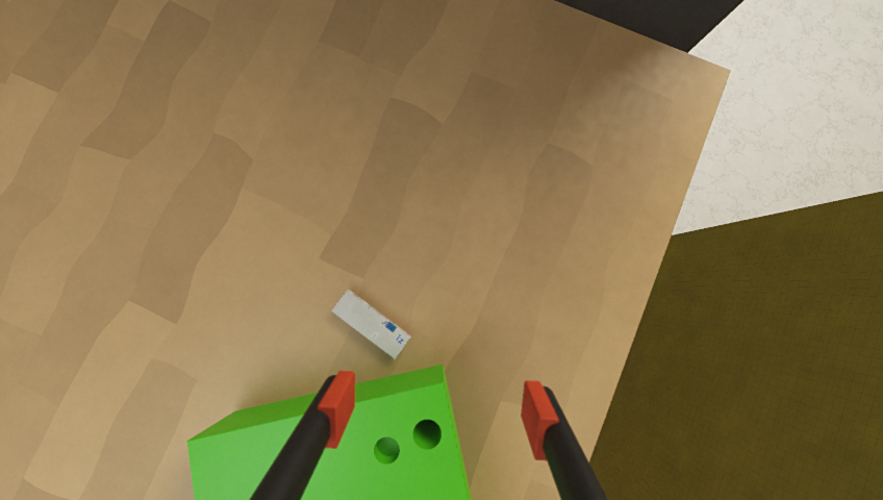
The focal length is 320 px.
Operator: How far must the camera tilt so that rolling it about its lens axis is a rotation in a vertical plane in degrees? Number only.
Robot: 84
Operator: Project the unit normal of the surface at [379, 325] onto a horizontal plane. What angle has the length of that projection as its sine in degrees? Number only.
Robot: 0
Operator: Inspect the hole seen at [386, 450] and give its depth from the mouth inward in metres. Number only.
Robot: 0.011
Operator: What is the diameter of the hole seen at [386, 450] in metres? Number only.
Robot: 0.019
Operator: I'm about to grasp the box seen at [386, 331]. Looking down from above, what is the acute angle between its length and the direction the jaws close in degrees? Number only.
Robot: 33
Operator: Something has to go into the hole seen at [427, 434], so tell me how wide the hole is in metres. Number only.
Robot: 0.021
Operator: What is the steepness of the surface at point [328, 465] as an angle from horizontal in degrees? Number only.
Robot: 0
